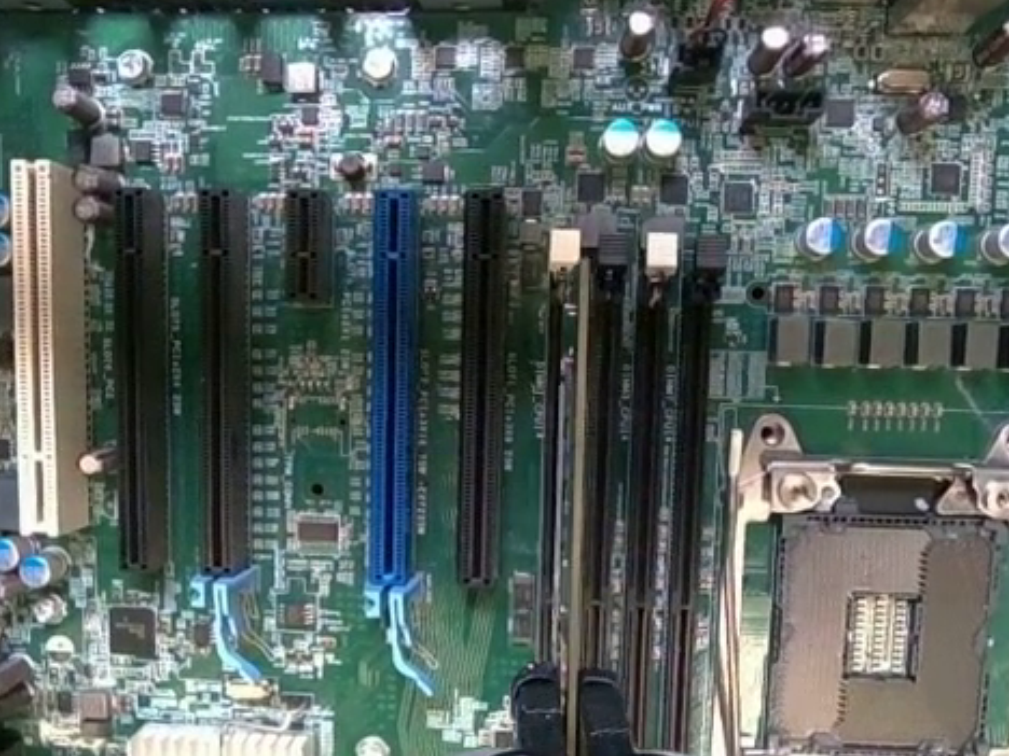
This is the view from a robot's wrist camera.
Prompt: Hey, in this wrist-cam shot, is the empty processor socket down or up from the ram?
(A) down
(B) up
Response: A

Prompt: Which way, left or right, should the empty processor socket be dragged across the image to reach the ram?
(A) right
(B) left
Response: B

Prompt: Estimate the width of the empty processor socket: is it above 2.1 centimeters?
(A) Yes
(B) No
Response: A

